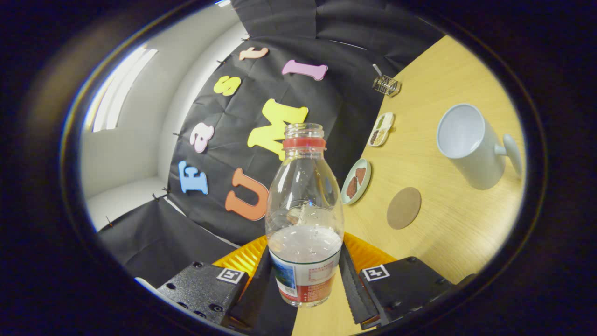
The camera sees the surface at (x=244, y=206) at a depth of ninety centimetres.
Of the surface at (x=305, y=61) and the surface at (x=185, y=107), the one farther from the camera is the surface at (x=185, y=107).
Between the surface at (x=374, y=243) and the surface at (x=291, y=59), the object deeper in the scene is the surface at (x=291, y=59).
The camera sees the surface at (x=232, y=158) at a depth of ninety centimetres.
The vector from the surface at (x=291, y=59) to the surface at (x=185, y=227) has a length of one hundred fifty-four centimetres.
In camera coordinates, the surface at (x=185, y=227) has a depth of eighty centimetres.
